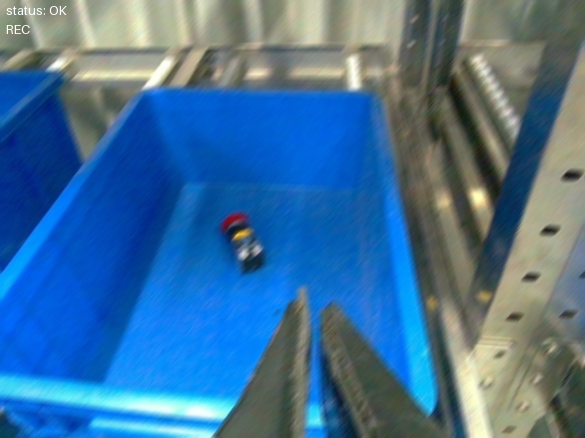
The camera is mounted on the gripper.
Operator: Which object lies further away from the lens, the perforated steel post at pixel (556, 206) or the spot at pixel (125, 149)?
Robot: The spot at pixel (125, 149)
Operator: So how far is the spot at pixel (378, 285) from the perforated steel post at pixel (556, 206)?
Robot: Approx. 157 millimetres
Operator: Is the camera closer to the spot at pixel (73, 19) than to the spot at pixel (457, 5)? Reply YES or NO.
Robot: NO
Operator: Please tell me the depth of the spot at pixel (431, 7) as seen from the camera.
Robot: Approx. 885 millimetres
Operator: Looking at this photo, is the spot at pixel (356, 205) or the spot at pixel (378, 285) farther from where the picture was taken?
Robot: The spot at pixel (356, 205)
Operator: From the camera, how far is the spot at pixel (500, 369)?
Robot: Approx. 432 millimetres
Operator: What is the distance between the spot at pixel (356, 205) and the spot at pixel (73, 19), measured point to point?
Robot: Approx. 851 millimetres
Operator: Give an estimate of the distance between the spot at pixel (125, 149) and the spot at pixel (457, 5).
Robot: Approx. 713 millimetres
